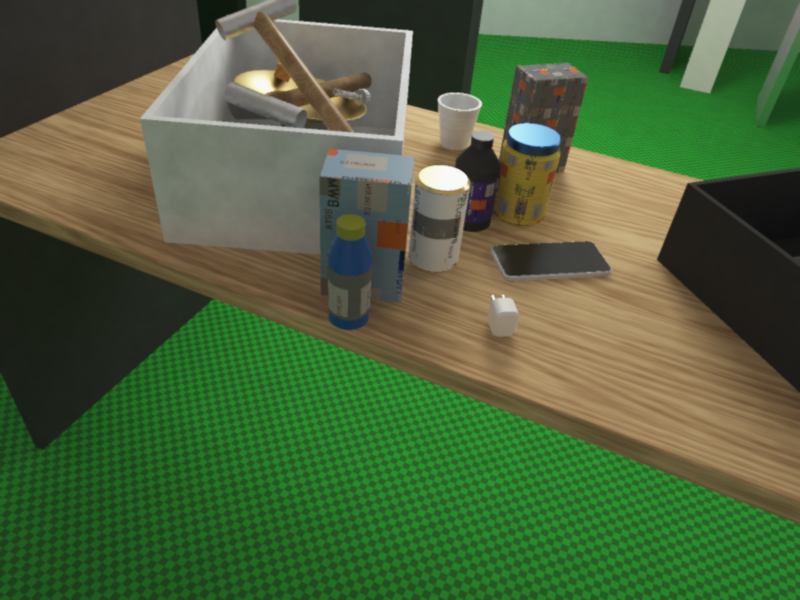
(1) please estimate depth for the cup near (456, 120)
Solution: Around 105.6 cm
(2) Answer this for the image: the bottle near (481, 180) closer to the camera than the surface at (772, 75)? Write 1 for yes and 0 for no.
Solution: 1
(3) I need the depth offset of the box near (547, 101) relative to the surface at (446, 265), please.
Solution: Around 14.8 cm
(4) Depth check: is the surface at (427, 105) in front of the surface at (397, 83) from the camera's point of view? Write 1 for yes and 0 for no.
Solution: 0
